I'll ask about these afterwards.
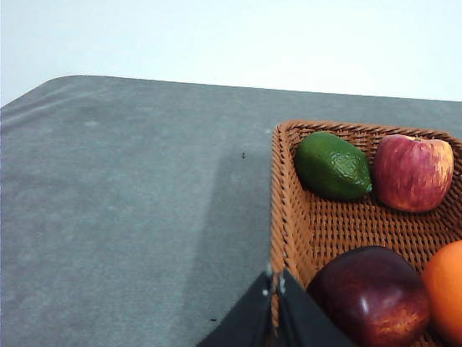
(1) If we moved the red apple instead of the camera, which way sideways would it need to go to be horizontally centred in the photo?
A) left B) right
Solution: A
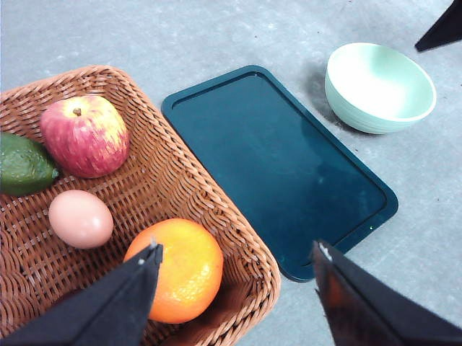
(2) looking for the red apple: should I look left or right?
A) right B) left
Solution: B
